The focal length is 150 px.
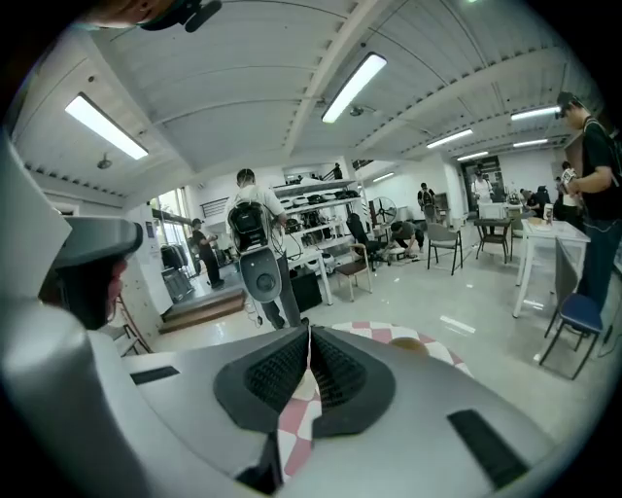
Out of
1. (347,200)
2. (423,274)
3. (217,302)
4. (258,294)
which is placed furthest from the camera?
(347,200)

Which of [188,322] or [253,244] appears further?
[188,322]

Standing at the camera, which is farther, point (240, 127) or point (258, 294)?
point (240, 127)

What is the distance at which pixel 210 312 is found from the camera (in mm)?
2198

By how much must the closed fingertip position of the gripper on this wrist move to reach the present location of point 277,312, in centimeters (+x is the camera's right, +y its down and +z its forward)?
(-39.4, 67.3, 150.0)

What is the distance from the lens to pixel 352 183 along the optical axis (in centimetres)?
313.9

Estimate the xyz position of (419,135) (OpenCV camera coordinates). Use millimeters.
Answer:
(2874, -3072, 2771)

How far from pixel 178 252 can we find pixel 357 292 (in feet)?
15.70

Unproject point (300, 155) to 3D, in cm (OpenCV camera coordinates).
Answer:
(-25.0, -215.6, 295.8)

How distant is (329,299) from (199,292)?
3.18 meters

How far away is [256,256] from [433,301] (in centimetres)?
200.2

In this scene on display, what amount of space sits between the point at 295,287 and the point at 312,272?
11.68 inches

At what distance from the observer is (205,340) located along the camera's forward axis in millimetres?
1615

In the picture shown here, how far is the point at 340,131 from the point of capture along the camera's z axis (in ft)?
8.20

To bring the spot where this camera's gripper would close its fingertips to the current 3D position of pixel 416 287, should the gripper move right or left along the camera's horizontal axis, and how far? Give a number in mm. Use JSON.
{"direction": "right", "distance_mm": 1442}

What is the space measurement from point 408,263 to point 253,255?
8.850 feet

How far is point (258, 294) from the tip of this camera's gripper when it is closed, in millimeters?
1334

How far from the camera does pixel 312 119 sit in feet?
6.45

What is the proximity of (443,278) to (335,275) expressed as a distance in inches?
73.42

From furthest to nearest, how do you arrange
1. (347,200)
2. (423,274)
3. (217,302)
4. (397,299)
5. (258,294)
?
(347,200) > (217,302) > (423,274) > (397,299) > (258,294)

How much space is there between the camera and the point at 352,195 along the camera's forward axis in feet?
9.78

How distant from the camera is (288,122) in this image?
6.313 feet

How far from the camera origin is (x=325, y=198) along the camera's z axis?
278.6 centimetres

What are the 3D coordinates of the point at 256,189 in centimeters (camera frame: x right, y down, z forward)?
(-51.6, -56.8, 124.6)

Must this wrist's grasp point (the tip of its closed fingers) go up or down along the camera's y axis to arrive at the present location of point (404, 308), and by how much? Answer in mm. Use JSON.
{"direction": "down", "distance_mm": 610}

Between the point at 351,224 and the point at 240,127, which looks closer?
the point at 240,127

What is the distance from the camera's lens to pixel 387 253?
3017 millimetres
